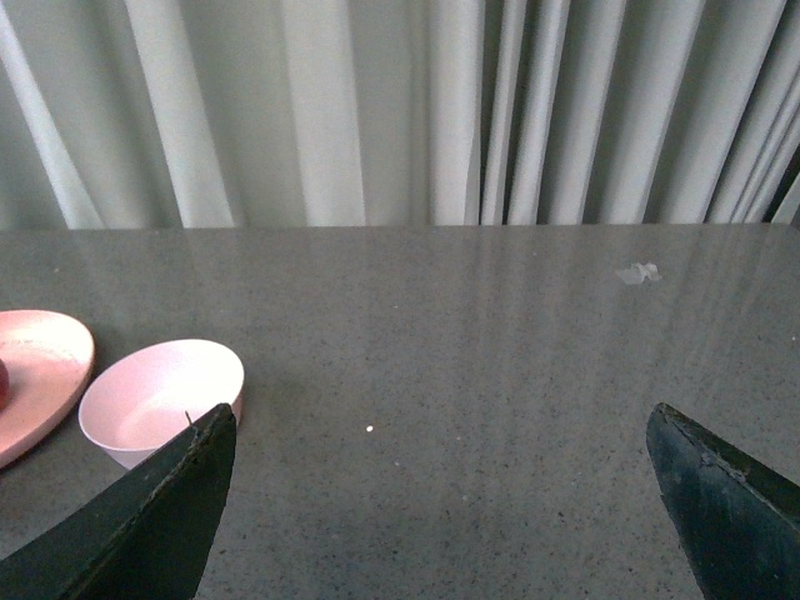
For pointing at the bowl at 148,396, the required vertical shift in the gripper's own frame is down.
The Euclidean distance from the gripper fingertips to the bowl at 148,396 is 39.7 centimetres.
